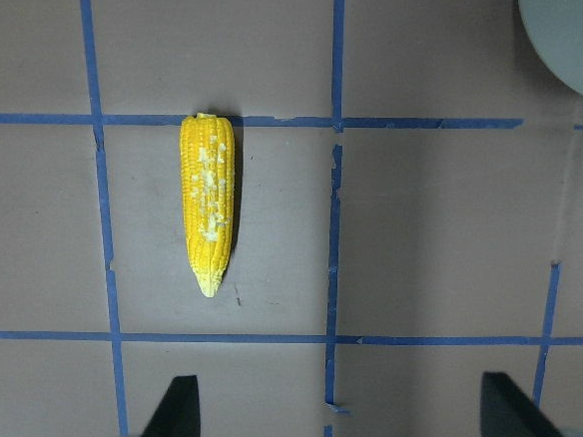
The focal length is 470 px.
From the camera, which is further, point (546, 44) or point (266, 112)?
point (266, 112)

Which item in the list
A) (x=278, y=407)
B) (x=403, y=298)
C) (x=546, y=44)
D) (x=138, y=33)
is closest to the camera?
(x=546, y=44)

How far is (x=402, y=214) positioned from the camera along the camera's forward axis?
0.487 metres

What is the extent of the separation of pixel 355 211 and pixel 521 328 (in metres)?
0.234

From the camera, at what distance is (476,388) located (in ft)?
1.762

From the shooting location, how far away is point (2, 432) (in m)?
0.576

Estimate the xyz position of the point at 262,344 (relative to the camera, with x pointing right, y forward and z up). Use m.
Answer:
(-0.033, 0.532, -0.143)

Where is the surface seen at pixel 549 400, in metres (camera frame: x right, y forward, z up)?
(0.304, 0.539, -0.215)

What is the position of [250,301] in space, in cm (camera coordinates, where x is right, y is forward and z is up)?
(-4.6, 51.8, -9.2)

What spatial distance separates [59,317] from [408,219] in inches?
15.78

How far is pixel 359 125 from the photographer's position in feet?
1.521

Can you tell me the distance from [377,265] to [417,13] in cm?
25.5

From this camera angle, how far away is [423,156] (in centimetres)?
47.0

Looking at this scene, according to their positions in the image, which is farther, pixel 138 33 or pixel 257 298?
pixel 257 298

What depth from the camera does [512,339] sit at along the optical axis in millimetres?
521

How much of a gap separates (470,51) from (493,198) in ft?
0.489

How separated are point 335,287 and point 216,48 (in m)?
0.275

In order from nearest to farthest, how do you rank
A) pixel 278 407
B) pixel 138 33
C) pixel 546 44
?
pixel 546 44 → pixel 138 33 → pixel 278 407

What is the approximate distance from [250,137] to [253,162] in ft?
0.083

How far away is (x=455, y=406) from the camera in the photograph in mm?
546

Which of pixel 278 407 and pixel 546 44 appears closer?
pixel 546 44

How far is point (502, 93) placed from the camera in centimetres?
45.1

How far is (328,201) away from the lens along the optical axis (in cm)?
48.6
